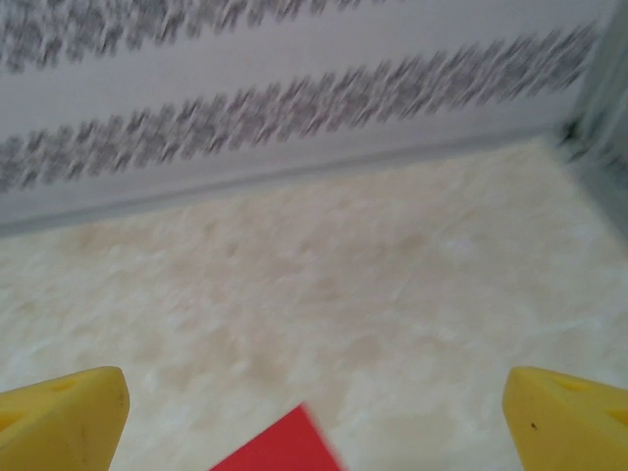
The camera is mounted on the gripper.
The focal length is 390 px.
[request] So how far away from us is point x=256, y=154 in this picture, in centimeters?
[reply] 47.9
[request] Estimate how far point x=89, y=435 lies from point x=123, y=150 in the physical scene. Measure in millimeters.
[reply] 429
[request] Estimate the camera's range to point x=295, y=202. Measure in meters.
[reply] 0.438
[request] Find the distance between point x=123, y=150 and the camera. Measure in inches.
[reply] 17.5
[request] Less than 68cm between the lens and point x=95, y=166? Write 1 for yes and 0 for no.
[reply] 1
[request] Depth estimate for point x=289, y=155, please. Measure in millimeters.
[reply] 485
